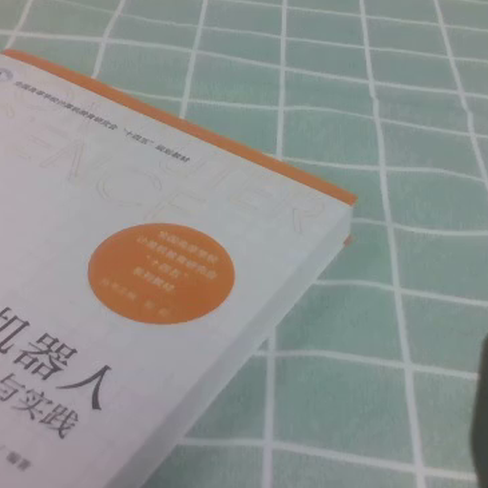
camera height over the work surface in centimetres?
The camera is at 21.5 cm.
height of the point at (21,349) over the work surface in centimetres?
It's 1.7 cm up.
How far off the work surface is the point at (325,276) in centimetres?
It's 0.0 cm up.
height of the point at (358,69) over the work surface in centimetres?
Its height is 0.0 cm.
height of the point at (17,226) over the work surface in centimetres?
Its height is 1.7 cm.
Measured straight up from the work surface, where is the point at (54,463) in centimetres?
It's 1.7 cm up.
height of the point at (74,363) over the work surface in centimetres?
Its height is 1.7 cm.
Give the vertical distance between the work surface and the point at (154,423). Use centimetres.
Its height is 1.6 cm.
